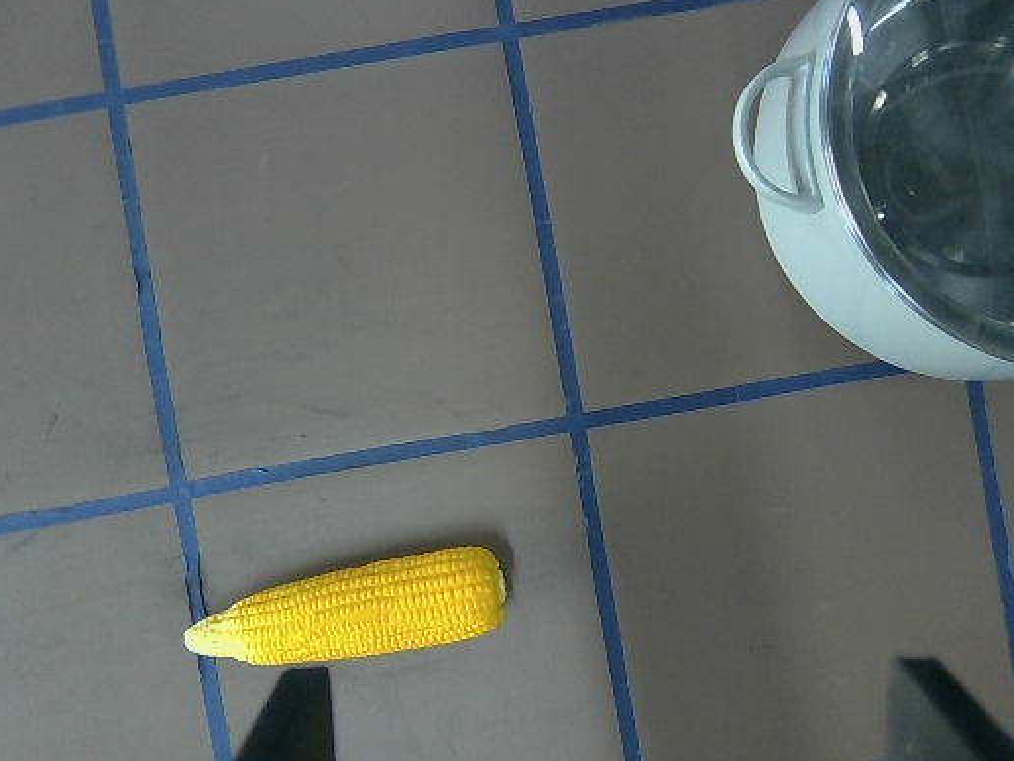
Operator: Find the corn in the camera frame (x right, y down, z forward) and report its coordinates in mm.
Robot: [-54, 135, 498]
